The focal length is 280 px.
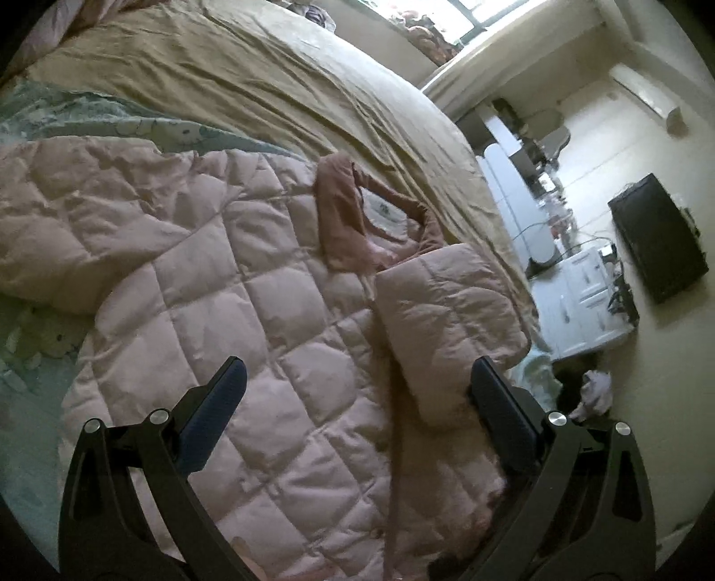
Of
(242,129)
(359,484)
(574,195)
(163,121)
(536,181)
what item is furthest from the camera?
(536,181)

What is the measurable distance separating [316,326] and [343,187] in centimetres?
17.1

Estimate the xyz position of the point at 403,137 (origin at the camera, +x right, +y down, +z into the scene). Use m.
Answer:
(0.123, -0.390, 0.650)

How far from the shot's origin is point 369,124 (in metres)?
0.537

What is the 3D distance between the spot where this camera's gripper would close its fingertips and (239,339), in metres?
0.109

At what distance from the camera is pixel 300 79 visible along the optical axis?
0.475 meters

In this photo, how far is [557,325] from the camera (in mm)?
1178

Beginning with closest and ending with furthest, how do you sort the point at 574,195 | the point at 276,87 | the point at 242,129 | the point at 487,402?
the point at 487,402, the point at 242,129, the point at 276,87, the point at 574,195

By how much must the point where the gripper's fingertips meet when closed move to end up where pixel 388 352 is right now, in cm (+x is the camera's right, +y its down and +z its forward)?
(3.4, 3.9, 15.8)

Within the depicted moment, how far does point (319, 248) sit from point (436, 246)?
0.644 feet

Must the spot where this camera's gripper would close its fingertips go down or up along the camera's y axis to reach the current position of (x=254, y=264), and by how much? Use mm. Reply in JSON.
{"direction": "up", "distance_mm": 52}

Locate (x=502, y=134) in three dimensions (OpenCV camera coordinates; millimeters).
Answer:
(1181, -1215, 1767)

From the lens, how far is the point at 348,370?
0.246 m

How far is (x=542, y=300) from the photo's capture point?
1.305m

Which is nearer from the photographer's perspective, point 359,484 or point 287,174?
point 359,484

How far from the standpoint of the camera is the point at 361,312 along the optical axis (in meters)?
0.288

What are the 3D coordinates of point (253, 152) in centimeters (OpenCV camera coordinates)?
(-12.1, -15.5, 28.0)

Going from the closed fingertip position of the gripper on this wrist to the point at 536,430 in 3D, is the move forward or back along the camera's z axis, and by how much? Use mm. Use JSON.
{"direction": "back", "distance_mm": 71}

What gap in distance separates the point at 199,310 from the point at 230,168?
15.4 cm

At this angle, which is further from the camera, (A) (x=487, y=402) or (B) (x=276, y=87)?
(B) (x=276, y=87)

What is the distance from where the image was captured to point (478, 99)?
197.8 cm

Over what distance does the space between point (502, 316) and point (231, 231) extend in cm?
26.0

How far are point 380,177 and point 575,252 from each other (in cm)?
144.7

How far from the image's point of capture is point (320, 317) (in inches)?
9.97

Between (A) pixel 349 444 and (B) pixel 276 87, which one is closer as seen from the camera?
(A) pixel 349 444

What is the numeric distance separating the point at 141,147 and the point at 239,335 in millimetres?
206

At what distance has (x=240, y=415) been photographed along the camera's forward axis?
16.6 centimetres
